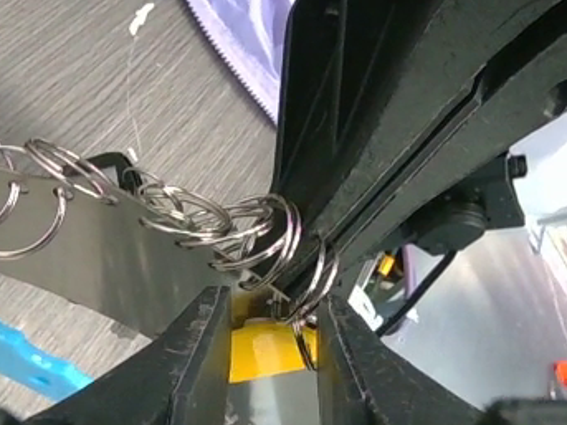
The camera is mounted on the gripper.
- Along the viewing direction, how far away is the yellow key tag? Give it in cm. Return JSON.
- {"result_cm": 15.9}
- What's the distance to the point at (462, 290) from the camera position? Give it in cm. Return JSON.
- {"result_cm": 59.9}
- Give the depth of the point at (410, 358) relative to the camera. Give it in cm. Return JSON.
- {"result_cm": 51.3}
